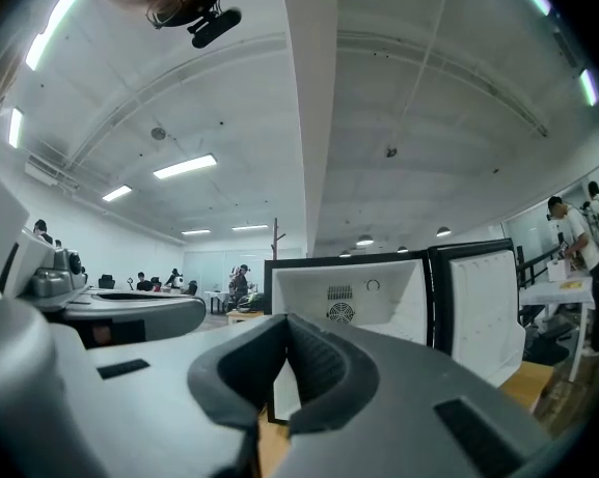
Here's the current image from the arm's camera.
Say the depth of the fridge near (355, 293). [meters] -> 0.51
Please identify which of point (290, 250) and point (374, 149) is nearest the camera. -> point (374, 149)
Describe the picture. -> A wide-angle view past a grey gripper shows an open fridge with a white interior in a bright room where several people are standing or sitting.
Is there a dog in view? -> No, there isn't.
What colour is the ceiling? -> The ceiling is white.
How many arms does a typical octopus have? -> Eight arms.
